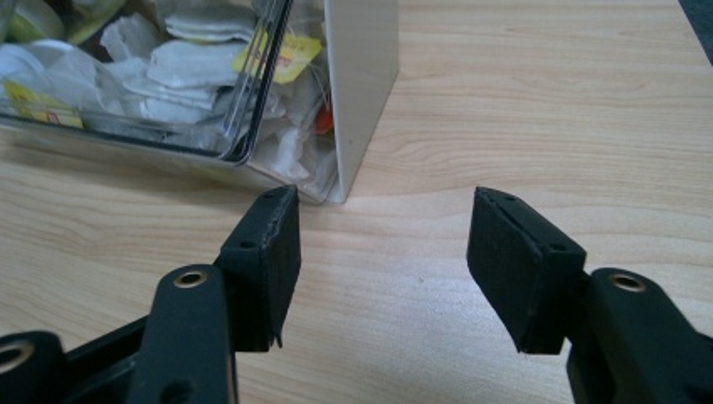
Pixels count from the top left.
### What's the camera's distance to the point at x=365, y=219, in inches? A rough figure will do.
7

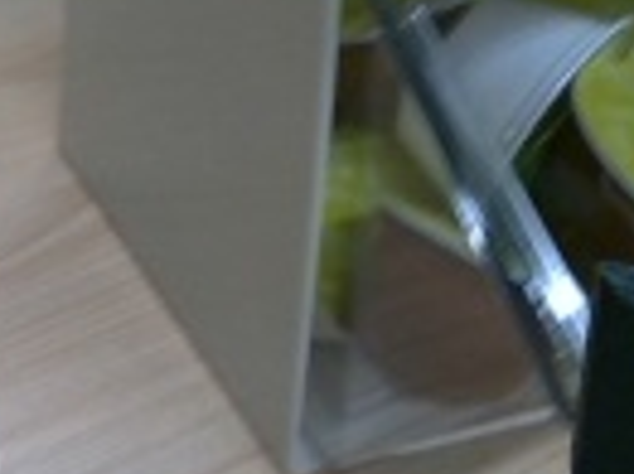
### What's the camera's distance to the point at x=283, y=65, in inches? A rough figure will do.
8

